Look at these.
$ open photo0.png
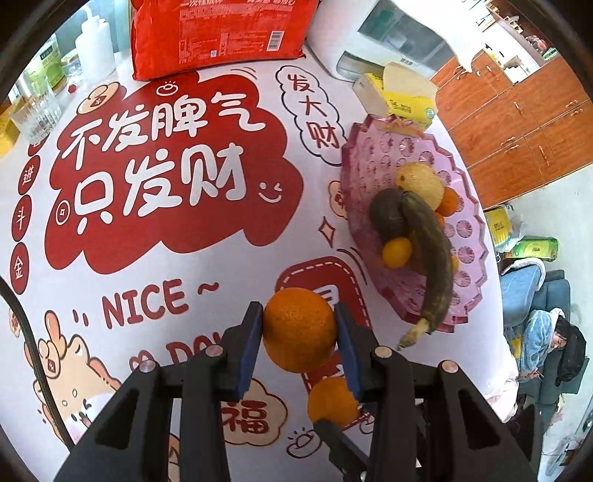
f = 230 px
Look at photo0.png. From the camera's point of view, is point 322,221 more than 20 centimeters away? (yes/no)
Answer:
Yes.
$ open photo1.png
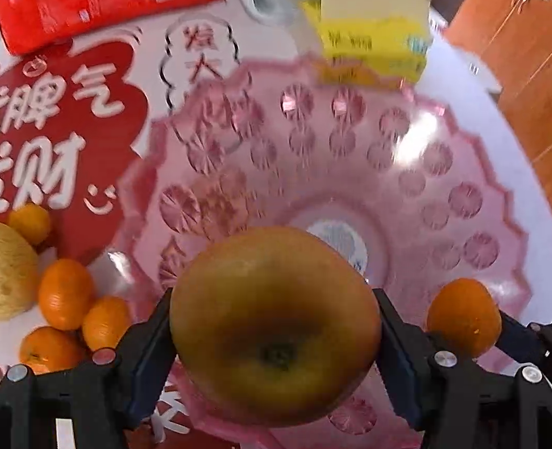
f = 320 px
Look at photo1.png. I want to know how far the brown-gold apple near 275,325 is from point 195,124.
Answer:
15.6 centimeters.
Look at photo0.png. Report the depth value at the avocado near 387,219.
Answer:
22.2 centimeters.
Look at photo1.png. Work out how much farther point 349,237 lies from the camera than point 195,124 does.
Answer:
4.8 centimeters.
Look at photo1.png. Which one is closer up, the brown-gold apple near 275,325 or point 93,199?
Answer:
The brown-gold apple near 275,325.
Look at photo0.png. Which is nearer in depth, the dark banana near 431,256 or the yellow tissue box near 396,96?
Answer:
The dark banana.
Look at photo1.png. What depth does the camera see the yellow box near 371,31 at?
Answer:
27.5 centimeters.
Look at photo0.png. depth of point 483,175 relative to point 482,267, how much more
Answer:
94.0 centimeters.
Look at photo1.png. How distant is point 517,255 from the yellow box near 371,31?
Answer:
25.0 centimeters.
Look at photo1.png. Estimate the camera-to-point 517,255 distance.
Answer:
18.8 centimeters.
